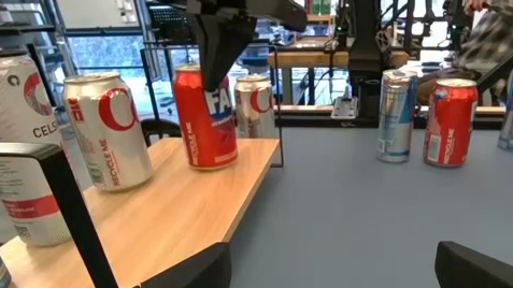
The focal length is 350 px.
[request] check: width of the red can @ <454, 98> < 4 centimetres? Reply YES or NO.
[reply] NO.
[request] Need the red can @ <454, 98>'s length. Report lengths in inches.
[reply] 5.0 inches.
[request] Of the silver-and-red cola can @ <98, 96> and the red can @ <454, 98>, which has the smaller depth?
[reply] The silver-and-red cola can.
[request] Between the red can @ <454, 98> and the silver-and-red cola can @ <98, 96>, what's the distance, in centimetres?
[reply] 43.5 centimetres.
